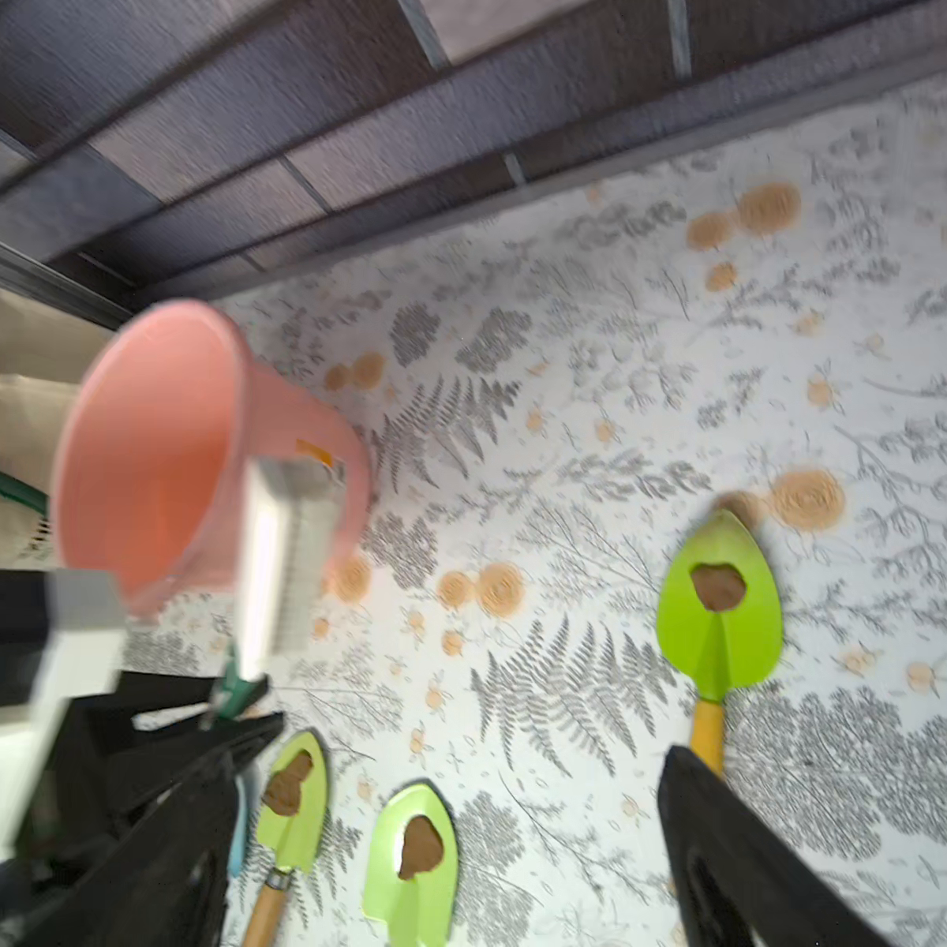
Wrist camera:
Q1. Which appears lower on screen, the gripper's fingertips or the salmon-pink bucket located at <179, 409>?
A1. the gripper's fingertips

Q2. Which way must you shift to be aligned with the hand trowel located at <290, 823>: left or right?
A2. left

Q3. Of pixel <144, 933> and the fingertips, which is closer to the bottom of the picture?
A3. pixel <144, 933>

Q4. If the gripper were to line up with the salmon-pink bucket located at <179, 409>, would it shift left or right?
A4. left

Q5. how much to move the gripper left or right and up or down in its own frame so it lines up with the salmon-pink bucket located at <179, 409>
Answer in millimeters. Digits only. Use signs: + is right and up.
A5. [-233, -69]

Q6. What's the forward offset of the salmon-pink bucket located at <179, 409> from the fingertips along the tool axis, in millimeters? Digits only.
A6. 374

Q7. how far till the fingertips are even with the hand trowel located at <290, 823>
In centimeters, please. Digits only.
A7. 22.0

